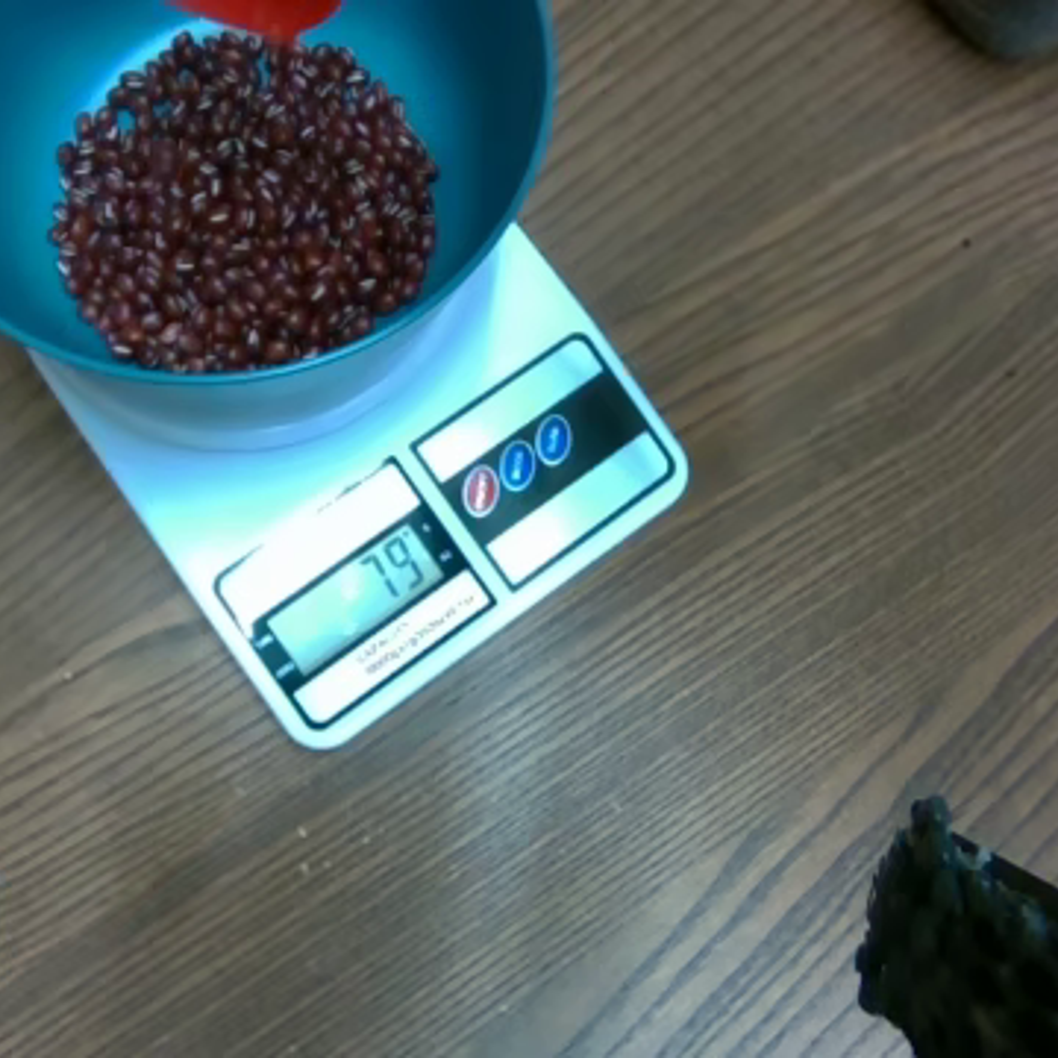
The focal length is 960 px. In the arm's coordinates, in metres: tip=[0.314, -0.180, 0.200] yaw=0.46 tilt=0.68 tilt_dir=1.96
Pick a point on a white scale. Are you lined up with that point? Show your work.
White scale: pixel (589, 486)
Going straight down, the gripper lands at: (396, 787)
Error right in the picture ≈ 0.059 m
Error up in the picture ≈ 0.094 m
Picture right, in the arm's axes = (cos(yaw), sin(yaw)) = (cos(0.46), sin(0.46)) = (0.896, 0.444)
Picture up, in the arm's axes = (-sin(yaw), cos(yaw)) = (-0.444, 0.896)
Move = error right × picture right + error up × picture up = 0.059 × (0.896, 0.444) + 0.094 × (-0.444, 0.896) = (0.011, 0.110) m
Target = tip + move = (0.314, -0.180) + (0.011, 0.110) = (0.325, -0.070) m
Distance to move = √(0.011² + 0.110²) = 0.111 m
Lined up (within 0.02 m)? 0.111 ≥ 0.02, so no
